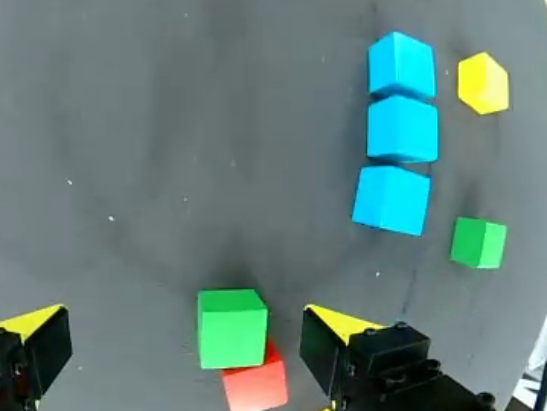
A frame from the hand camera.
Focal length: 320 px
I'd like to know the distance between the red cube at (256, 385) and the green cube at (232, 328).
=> 37 millimetres
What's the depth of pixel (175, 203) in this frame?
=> 152 millimetres
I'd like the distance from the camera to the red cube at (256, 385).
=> 140 millimetres
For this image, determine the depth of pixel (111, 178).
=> 143 millimetres
